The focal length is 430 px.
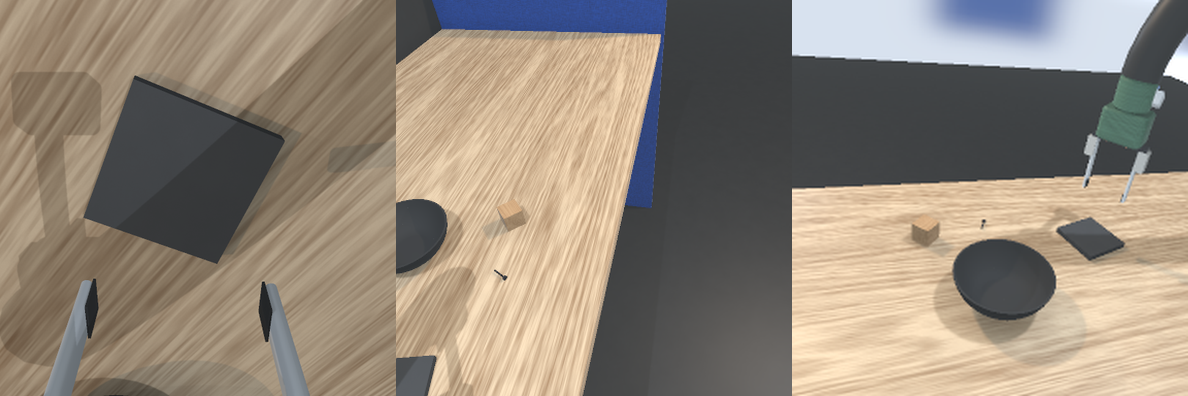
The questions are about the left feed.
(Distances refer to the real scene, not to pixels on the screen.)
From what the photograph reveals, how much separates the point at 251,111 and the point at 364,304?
0.161 meters

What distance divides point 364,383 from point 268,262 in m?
0.141

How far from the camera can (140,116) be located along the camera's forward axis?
227 millimetres

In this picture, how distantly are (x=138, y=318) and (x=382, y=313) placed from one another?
17.0 centimetres

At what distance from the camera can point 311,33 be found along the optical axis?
0.728 ft

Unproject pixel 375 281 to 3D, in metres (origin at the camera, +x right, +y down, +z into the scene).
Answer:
(0.118, 0.056, 0.295)

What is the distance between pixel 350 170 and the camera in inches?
10.13

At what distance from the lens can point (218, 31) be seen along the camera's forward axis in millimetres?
219

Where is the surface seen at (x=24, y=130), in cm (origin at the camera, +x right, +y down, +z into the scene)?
(-9.7, -3.8, 23.7)

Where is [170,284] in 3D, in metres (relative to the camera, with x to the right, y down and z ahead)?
(-0.019, 0.058, 0.289)

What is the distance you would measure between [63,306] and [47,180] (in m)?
0.096

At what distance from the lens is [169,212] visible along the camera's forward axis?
25.4cm

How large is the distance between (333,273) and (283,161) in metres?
0.090

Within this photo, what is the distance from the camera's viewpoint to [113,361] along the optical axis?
1.048 ft

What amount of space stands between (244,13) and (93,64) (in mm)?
81

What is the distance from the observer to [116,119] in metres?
0.237

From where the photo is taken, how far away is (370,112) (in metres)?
0.242

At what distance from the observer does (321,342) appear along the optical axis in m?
0.318
